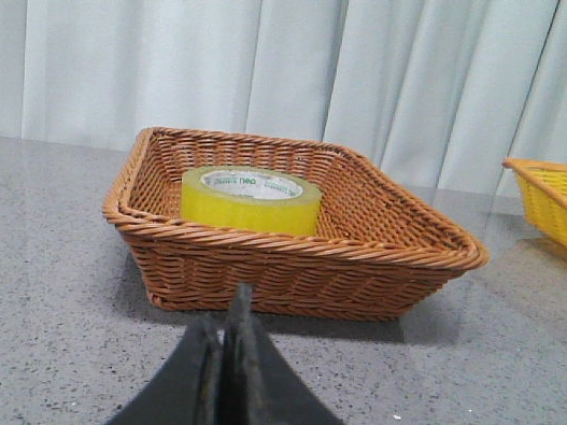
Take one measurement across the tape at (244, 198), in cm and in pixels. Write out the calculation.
Actual span ≈ 10.3 cm
Edges: (182, 190), (318, 206)
Apparent span = √((318 − 182)² + (206 − 190)²) = 137 px
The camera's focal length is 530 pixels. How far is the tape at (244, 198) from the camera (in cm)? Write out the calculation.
Depth = focal length × actual span / apparent span = 530 × 10.3 / 137 = 39.8 cm
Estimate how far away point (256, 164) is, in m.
0.611
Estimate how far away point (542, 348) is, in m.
0.361
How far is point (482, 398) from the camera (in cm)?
29.5
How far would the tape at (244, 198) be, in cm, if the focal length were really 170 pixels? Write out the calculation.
Depth = focal length × actual span / apparent span = 170 × 10.3 / 137 = 12.8 cm
